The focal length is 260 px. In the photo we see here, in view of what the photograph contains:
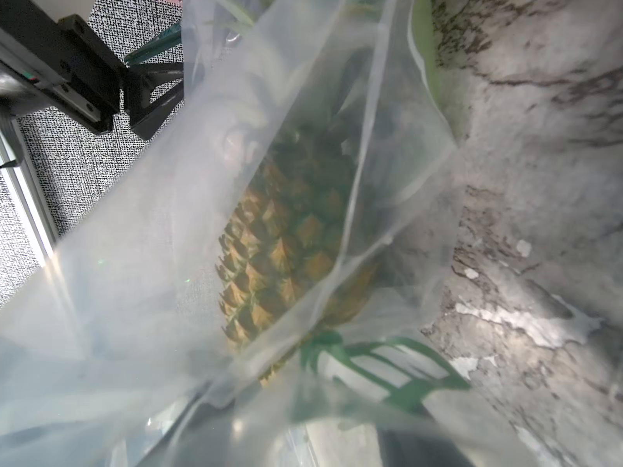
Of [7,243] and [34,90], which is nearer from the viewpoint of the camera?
[34,90]

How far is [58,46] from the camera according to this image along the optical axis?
161 millimetres

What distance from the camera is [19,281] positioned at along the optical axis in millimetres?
512

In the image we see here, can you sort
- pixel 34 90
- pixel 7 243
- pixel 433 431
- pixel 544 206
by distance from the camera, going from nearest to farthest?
1. pixel 433 431
2. pixel 544 206
3. pixel 34 90
4. pixel 7 243

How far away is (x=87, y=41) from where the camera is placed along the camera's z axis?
18.2cm

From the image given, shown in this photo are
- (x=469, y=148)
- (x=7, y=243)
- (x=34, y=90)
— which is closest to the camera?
(x=469, y=148)

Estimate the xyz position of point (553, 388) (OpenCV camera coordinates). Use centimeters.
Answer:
(8.4, 5.0, 9.4)

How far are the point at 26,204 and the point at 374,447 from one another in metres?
0.650

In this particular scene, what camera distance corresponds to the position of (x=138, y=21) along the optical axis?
41.7 centimetres

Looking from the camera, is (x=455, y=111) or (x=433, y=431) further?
(x=455, y=111)

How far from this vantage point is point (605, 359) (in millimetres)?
82

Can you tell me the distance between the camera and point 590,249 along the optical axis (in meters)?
0.082

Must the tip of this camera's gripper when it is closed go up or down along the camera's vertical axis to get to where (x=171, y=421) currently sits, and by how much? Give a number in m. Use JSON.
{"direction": "down", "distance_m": 0.060}

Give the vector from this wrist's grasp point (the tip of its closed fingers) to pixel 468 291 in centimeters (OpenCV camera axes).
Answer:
(7.2, -2.4, 2.3)

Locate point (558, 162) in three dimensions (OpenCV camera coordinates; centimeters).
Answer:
(7.9, -2.1, 8.6)

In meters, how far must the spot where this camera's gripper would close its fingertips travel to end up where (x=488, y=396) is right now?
0.082

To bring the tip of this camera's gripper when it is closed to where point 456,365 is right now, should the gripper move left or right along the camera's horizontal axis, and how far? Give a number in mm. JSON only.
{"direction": "right", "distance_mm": 72}

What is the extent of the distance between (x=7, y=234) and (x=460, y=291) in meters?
0.719

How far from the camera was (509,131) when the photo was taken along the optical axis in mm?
97

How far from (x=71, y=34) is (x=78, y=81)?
0.029 metres

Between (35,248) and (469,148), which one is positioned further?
(35,248)

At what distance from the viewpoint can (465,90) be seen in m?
0.110

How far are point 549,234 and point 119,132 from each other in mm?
603

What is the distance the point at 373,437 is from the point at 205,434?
4.4 centimetres

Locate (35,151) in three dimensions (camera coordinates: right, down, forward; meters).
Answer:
(-0.479, -0.132, 0.434)

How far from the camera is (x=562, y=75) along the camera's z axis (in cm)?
8.2

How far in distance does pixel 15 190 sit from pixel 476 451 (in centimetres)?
67.0
